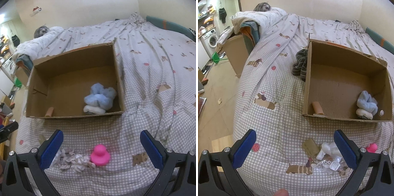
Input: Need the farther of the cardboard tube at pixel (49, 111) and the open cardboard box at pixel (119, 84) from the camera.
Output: The cardboard tube
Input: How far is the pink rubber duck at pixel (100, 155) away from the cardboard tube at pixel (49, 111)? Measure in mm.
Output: Around 226 mm
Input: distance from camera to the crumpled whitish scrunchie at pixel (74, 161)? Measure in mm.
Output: Around 180 mm
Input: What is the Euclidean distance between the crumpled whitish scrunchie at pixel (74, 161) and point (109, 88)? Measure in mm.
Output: Around 223 mm
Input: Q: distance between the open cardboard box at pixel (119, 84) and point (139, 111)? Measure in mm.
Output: Around 99 mm
